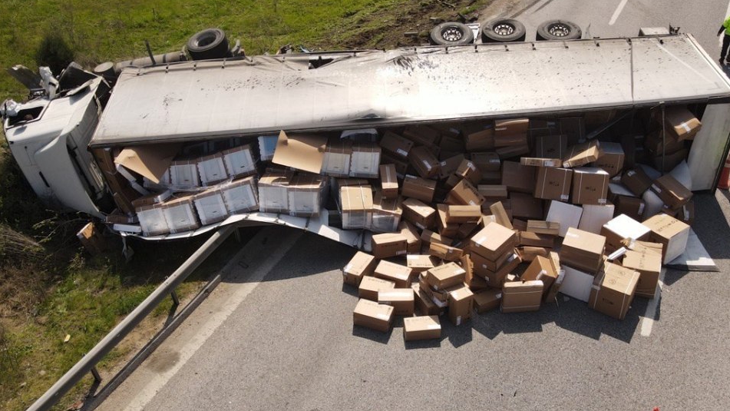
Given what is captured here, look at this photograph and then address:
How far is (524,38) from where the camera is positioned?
13.1m

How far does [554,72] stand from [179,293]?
6988 mm

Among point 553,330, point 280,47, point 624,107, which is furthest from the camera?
point 280,47

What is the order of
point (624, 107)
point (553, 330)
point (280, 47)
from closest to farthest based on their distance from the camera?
1. point (553, 330)
2. point (624, 107)
3. point (280, 47)

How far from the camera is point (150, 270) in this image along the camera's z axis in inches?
369

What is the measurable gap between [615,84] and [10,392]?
986 cm

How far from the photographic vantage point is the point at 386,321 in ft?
26.5

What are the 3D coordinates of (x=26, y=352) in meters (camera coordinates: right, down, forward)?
(-4.54, 1.98, 8.22)

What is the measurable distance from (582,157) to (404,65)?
3.34 m

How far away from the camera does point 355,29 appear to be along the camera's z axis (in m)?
15.9

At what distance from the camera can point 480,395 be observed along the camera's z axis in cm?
731

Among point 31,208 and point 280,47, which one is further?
point 280,47

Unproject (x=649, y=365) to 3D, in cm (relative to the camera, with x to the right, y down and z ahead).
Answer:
(358, 201, 760)

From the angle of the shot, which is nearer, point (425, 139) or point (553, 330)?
point (553, 330)

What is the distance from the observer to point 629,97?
9704 mm

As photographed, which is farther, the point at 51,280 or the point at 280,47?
the point at 280,47

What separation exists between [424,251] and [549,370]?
265 cm

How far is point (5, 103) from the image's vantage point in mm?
10434

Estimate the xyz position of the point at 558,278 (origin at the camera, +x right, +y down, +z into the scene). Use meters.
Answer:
(2.68, 1.01, 8.40)

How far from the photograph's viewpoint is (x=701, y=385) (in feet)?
24.1

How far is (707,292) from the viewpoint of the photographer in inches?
339

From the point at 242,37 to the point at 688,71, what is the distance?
10.8 meters

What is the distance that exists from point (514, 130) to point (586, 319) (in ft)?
10.3
